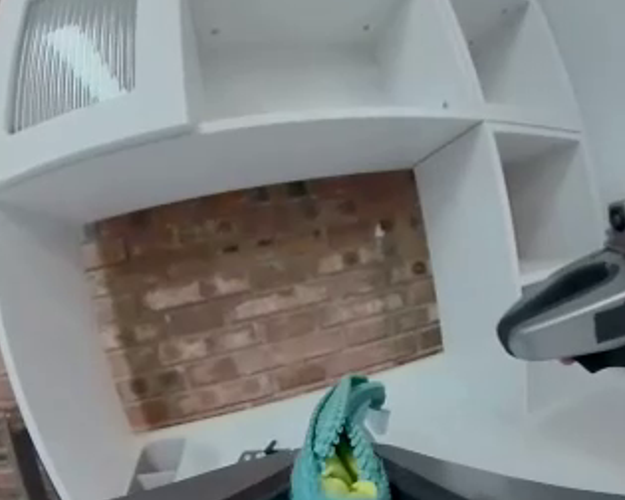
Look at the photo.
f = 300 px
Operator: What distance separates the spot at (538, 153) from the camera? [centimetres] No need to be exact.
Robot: About 54 cm
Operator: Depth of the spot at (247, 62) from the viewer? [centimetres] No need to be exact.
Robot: About 60 cm
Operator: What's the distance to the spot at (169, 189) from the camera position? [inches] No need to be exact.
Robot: About 19 in
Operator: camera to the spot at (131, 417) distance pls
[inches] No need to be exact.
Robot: About 22 in
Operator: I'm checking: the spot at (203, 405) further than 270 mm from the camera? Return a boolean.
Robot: True
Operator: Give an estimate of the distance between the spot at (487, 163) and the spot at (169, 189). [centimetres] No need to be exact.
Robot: About 51 cm
